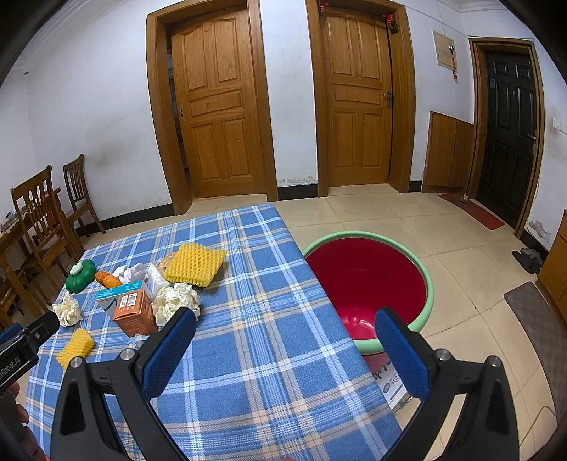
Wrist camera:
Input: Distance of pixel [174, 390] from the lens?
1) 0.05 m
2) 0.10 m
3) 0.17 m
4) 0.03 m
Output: 3
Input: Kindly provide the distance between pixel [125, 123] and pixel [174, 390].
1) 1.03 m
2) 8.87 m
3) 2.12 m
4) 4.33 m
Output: 3
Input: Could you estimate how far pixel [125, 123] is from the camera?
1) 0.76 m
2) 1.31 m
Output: 2
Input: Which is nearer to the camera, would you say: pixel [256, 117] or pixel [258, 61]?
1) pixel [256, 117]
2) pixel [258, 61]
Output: 2
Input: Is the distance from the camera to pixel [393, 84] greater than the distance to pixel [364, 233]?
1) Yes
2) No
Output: 1
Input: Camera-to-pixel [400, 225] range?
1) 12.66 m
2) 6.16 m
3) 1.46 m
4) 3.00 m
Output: 3
